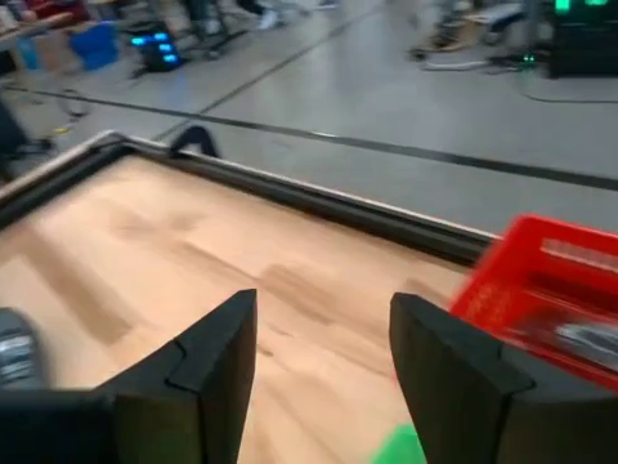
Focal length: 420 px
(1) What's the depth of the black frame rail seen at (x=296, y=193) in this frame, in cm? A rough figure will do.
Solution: 44 cm.
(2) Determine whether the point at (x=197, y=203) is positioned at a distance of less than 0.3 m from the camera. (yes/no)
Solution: No.
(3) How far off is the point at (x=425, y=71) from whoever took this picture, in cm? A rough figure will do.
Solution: 298 cm.
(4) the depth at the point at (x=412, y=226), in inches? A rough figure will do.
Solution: 14 in.
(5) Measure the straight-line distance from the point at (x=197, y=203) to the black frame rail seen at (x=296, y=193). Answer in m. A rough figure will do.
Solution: 0.14 m.
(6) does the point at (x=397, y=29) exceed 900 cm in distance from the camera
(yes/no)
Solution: No.
